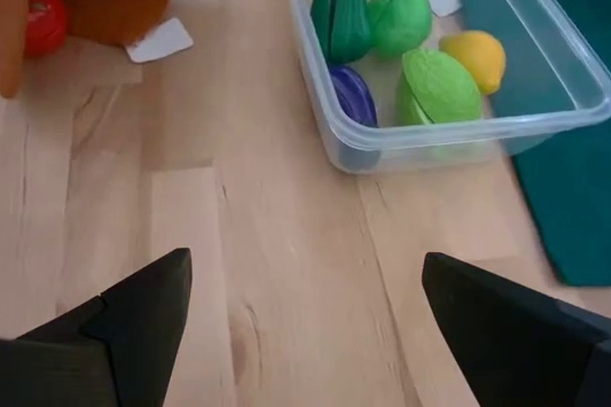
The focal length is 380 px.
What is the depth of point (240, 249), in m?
0.223
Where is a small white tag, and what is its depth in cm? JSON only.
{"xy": [166, 39], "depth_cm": 29.4}
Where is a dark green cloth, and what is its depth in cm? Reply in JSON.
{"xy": [577, 171], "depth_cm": 26.4}
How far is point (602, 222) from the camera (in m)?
0.246
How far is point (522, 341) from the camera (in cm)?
7.3
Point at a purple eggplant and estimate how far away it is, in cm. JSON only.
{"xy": [350, 86], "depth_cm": 24.5}
